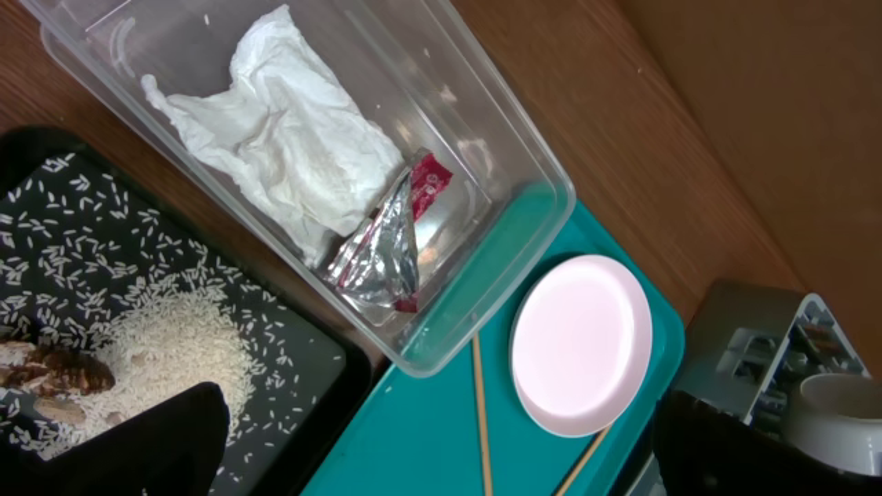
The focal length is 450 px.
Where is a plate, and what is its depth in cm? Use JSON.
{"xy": [583, 321], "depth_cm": 47.4}
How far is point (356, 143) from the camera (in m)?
0.335
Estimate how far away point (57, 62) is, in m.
0.283
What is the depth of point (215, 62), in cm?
32.0
